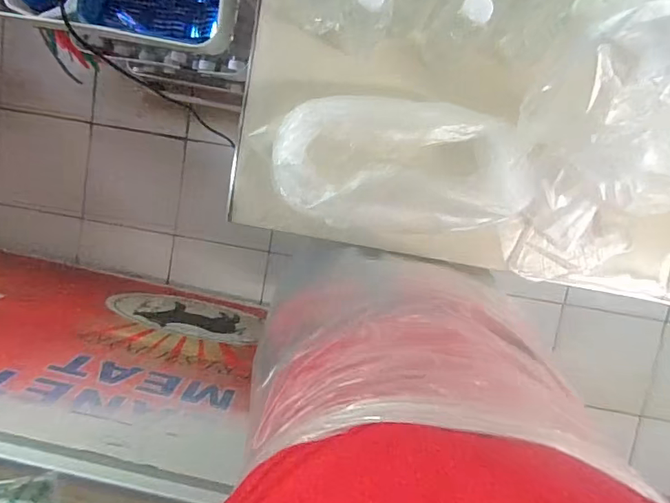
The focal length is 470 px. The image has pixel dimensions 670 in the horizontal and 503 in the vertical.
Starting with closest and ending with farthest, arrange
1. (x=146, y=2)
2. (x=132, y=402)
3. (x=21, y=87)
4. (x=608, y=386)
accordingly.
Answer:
(x=146, y=2) < (x=132, y=402) < (x=21, y=87) < (x=608, y=386)

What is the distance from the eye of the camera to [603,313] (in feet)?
5.165

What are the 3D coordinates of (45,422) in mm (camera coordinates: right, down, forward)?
(-432, 251, 706)

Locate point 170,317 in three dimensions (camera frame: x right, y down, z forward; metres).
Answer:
(-0.422, 0.165, 1.201)

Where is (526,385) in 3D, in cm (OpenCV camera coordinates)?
(13.5, 9.3, 34.9)

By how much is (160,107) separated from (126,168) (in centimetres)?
24.4

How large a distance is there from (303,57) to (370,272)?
0.306 m

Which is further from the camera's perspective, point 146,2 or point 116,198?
point 116,198

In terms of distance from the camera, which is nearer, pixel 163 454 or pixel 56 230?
pixel 163 454

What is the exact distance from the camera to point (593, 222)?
646mm

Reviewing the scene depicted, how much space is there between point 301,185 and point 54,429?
51.8 cm

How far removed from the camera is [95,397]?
0.799 m

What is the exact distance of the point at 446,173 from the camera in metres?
0.615

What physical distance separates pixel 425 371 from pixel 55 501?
578mm

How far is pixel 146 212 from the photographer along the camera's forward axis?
1.522 m

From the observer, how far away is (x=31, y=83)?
1387 millimetres

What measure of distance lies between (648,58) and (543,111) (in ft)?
0.325

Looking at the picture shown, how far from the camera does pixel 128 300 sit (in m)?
1.229

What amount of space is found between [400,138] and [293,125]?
12.5 cm

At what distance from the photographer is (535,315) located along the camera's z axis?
149.0 cm

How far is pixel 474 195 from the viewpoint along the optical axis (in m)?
0.569

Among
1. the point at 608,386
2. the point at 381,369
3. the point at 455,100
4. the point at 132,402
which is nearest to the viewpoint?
the point at 381,369
